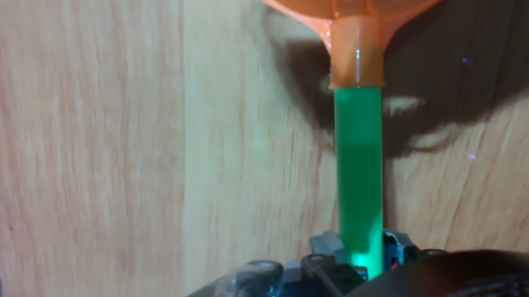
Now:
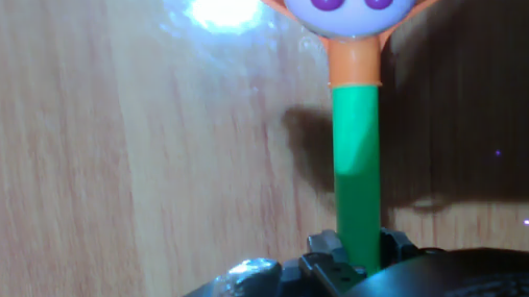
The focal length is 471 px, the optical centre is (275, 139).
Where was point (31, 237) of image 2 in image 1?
[82, 213]
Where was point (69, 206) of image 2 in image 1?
[124, 195]
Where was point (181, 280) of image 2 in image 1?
[215, 257]
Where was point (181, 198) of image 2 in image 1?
[231, 202]
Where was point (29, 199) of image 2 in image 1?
[85, 185]
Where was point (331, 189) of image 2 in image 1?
hidden
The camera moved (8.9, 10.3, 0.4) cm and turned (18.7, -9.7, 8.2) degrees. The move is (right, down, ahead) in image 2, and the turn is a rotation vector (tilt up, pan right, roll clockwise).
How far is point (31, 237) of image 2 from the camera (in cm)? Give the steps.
Match in image 1: (82, 213)
Lens distortion: small
Without the rotation = (82, 213) rotated by (-18.7, 9.7, -8.2) degrees = (178, 400)
Parallax in y = 400 - 237 = 163 px
Pixels from centre = 400 - 139 = 261 px
Depth = (focal length * move down - pixels from centre * move ahead) / parallax = (471 * 10.3 - 261 * 0.4) / 163 = (4851.3 - 104.4) / 163 = 4746.9 / 163 = 29.1 cm
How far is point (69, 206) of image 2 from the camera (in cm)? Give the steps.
Match in image 1: (124, 195)
Lens distortion: small
Without the rotation = (124, 195) rotated by (-18.7, 9.7, -8.2) degrees = (219, 375)
Parallax in y = 375 - 206 = 169 px
Pixels from centre = 375 - 139 = 236 px
Depth = (focal length * move down - pixels from centre * move ahead) / parallax = (471 * 10.3 - 236 * 0.4) / 169 = (4851.3 - 94.4) / 169 = 4756.9 / 169 = 28.1 cm
